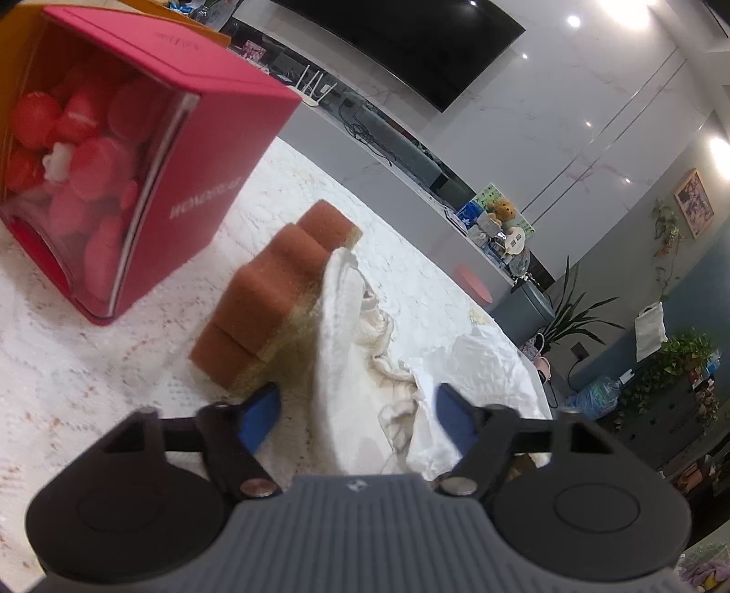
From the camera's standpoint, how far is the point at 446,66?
132.9cm

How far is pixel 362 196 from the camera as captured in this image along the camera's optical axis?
159.5cm

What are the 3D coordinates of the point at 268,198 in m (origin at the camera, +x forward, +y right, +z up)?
(0.315, -0.089, 0.107)

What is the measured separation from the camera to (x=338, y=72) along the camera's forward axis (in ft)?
4.977

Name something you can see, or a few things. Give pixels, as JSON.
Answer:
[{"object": "white cloth", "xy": [347, 361]}, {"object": "lace tablecloth", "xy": [91, 388]}, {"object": "crumpled white sheet", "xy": [466, 374]}]

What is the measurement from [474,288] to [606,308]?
4.302ft

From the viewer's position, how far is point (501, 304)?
1633mm

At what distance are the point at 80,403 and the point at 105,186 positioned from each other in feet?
0.282

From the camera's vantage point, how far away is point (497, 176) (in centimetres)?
165.2

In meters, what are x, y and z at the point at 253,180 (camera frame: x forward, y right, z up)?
(0.321, -0.107, 0.130)

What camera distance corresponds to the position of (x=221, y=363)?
0.469 feet

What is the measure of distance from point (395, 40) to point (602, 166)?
132.0 centimetres

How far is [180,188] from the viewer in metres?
0.118

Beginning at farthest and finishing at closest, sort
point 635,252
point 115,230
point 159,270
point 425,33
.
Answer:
1. point 635,252
2. point 425,33
3. point 159,270
4. point 115,230

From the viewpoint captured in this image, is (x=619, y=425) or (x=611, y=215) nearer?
(x=611, y=215)

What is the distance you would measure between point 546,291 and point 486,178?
80.7 cm

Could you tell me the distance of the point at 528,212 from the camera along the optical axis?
5.605ft

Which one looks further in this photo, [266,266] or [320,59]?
[320,59]
